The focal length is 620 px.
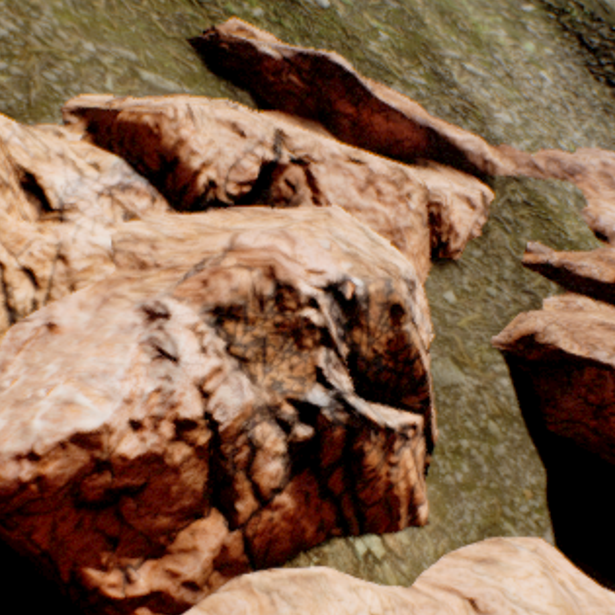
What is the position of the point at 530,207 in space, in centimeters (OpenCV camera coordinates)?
(1253, -545, 3717)

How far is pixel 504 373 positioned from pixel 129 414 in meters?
19.4

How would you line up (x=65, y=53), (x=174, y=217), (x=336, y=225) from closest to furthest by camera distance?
(x=336, y=225), (x=174, y=217), (x=65, y=53)

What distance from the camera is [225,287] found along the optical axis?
17.8 metres

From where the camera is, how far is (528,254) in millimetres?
34644

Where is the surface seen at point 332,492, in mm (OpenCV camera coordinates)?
(699, 5346, 17474)

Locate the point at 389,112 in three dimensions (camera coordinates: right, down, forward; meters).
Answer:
(4.14, -9.95, 34.03)

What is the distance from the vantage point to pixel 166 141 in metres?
24.0

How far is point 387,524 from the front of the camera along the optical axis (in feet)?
64.2

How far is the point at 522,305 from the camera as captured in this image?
105ft

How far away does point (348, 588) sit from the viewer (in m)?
16.2

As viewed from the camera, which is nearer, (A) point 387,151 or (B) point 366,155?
(B) point 366,155

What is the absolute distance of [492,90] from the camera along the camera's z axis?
4543cm

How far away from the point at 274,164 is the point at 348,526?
15493 millimetres

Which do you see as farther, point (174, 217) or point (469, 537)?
point (174, 217)

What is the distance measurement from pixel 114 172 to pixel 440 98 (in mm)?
25345

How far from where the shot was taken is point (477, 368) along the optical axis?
1101 inches

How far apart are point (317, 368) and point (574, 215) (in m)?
27.7

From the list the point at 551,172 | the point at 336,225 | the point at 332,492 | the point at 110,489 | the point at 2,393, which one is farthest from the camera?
the point at 551,172

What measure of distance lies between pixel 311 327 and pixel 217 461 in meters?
4.66

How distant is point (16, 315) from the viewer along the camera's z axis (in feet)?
56.7

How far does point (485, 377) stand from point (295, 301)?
1325 cm

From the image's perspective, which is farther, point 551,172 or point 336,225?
point 551,172
